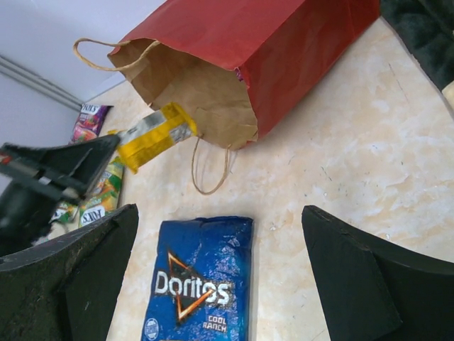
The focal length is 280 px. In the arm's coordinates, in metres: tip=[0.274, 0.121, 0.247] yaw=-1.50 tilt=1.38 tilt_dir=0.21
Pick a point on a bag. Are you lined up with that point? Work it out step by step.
Bag: at (237, 62)
Where the gripper would land if lowered vertically: (336, 264)
Error right in the picture: about -0.010 m
Error up in the picture: about 0.152 m
Picture right, in the arm's axes = (cos(yaw), sin(yaw)) = (cos(-1.50), sin(-1.50)) = (0.071, -0.997)
Picture up, in the arm's axes = (-sin(yaw), cos(yaw)) = (0.997, 0.071)
Move = error right * picture right + error up * picture up = -0.010 * (0.071, -0.997) + 0.152 * (0.997, 0.071) = (0.151, 0.021) m
Goal = tip + move = (0.274, 0.121) + (0.151, 0.021) = (0.425, 0.142) m
Distance to move = sqrt(0.151^2 + 0.021^2) = 0.152 m
Lined up (within 0.02 m)? 0.152 >= 0.02, so no
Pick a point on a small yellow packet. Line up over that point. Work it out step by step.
Small yellow packet: at (169, 126)
Where the gripper would land if lowered vertically: (336, 264)
Error right in the picture: about -0.160 m
Error up in the picture: about 0.180 m
Picture right, in the arm's axes = (cos(yaw), sin(yaw)) = (cos(-1.50), sin(-1.50)) = (0.071, -0.997)
Picture up, in the arm's axes = (-sin(yaw), cos(yaw)) = (0.997, 0.071)
Move = error right * picture right + error up * picture up = -0.160 * (0.071, -0.997) + 0.180 * (0.997, 0.071) = (0.168, 0.172) m
Goal = tip + move = (0.274, 0.121) + (0.168, 0.172) = (0.442, 0.293) m
Distance to move = sqrt(0.168^2 + 0.172^2) = 0.240 m
Lined up before the move (within 0.02 m)? 0.240 >= 0.02, so no
